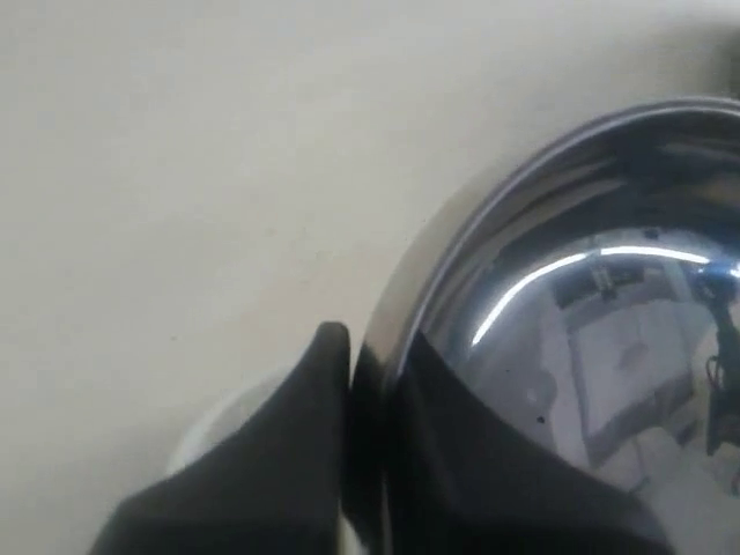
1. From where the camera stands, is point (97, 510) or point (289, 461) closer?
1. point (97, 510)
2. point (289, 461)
2. point (289, 461)
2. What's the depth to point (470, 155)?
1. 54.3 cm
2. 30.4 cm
2. 30.4 cm
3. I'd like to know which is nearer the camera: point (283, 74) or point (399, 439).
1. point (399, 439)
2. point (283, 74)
1. point (399, 439)
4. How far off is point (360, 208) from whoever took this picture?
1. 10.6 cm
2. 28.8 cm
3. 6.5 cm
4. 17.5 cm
2. 28.8 cm
